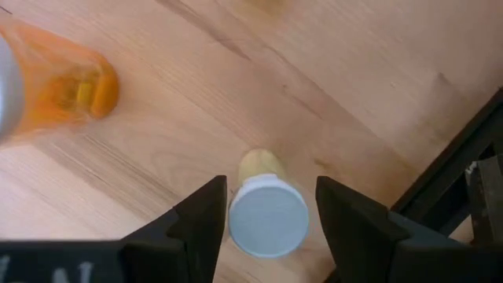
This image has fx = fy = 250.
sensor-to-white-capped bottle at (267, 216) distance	8 centimeters
